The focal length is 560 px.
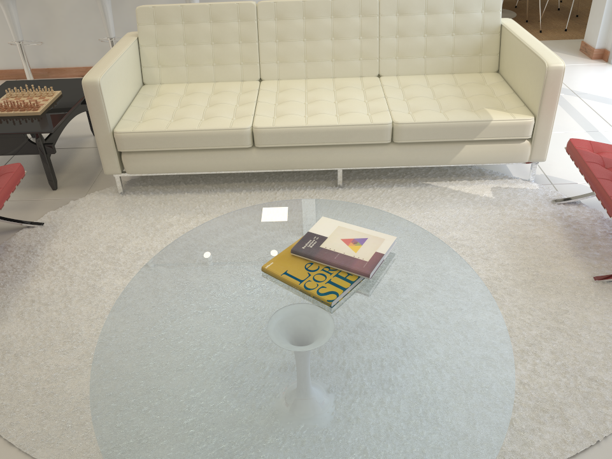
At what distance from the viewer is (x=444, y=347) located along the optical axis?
1.77 metres

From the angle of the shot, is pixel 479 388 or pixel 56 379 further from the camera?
pixel 56 379

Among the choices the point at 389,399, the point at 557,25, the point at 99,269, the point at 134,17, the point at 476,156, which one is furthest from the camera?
the point at 557,25

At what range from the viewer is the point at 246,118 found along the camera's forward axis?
321 cm

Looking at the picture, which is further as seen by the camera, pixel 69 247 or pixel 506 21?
pixel 506 21

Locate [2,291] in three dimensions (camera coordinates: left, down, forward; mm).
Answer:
(1433, 291, 2678)

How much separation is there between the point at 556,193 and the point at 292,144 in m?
1.54

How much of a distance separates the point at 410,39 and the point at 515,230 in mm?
1452

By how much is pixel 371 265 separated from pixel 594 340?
102cm

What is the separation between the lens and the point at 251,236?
2.29 meters

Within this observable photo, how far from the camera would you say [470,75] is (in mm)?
3616

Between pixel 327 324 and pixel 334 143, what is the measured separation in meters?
1.51

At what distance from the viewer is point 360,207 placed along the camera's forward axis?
8.02ft

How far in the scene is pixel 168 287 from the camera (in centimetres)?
205

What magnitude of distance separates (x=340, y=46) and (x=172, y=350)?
2.48m

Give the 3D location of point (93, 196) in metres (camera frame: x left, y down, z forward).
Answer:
(1.28, -0.20, 3.38)

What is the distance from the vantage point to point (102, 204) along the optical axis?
10.9 feet

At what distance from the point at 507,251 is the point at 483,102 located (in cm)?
97

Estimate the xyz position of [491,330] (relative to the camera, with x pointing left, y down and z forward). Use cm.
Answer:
(-59, 32, 182)

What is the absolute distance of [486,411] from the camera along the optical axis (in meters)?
1.57

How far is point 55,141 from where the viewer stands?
3473 mm

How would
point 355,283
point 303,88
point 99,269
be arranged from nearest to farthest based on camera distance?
1. point 355,283
2. point 99,269
3. point 303,88

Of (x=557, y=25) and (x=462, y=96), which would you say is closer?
(x=462, y=96)
